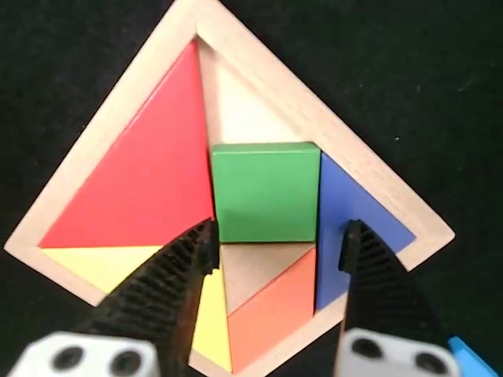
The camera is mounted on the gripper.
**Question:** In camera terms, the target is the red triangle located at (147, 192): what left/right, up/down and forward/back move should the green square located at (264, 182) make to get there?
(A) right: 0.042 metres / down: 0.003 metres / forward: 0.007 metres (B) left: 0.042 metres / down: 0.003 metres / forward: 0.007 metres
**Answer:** B

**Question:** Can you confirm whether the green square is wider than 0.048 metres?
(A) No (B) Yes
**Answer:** A

